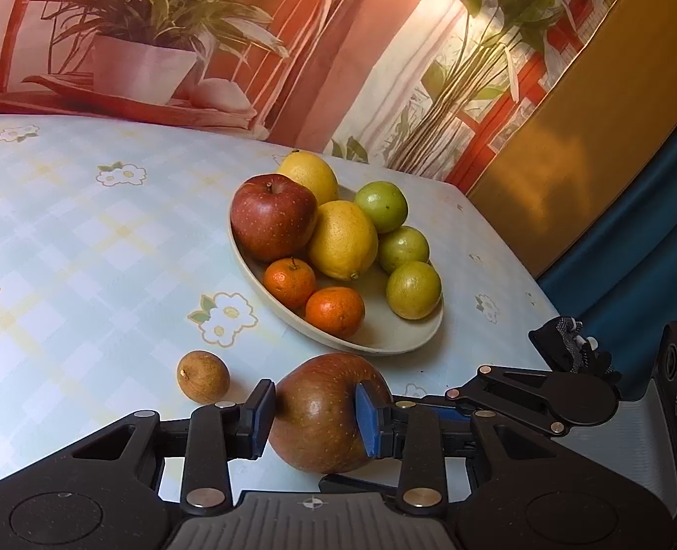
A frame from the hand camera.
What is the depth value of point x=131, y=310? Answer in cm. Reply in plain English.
Depth: 19.5 cm.

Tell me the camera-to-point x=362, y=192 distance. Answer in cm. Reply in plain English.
Close to 30.4 cm.

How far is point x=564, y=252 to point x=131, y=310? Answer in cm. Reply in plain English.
Approximately 94.3 cm.

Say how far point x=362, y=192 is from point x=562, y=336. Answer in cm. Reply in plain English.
That's roughly 33.9 cm.

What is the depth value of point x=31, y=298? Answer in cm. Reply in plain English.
I'd say 16.1 cm.

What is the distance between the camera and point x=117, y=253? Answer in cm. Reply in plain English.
Looks like 21.5 cm.

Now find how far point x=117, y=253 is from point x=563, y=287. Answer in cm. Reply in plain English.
~92.8 cm

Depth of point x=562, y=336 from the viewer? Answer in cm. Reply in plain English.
Its depth is about 42.4 cm.

